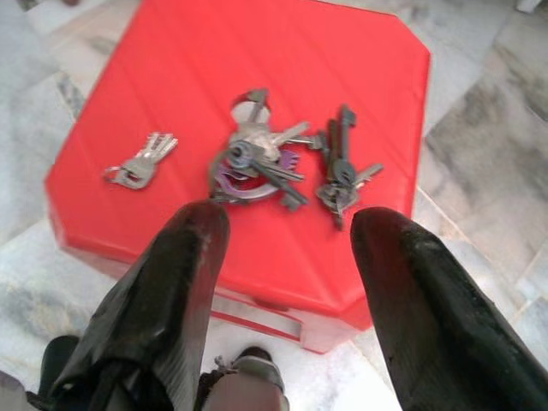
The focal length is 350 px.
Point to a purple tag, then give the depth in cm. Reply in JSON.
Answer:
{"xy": [229, 184], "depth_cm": 22.6}

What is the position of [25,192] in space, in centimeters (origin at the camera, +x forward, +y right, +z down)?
(71.7, -51.7, -2.2)

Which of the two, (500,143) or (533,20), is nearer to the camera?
(500,143)

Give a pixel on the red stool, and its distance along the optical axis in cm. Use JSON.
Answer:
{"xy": [170, 78], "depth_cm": 26.4}

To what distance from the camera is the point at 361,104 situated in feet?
0.83

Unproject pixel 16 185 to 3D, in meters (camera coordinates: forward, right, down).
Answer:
(0.723, -0.539, -0.037)

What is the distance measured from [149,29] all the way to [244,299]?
0.23 m

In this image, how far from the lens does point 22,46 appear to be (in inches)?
33.71

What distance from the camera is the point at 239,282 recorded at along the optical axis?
20.9 centimetres

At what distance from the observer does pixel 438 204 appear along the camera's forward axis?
0.70 meters

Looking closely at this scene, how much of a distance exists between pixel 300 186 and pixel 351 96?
3.22 inches

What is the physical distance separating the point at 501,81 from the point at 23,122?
1116mm

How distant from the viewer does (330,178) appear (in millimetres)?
223

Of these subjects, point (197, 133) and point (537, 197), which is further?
point (537, 197)

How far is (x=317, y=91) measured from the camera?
25.7 centimetres

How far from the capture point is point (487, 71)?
2.688 ft

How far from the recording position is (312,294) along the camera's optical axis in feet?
0.68

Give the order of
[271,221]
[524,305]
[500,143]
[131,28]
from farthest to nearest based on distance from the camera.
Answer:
[500,143]
[524,305]
[131,28]
[271,221]

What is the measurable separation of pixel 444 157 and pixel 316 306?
65.4 cm
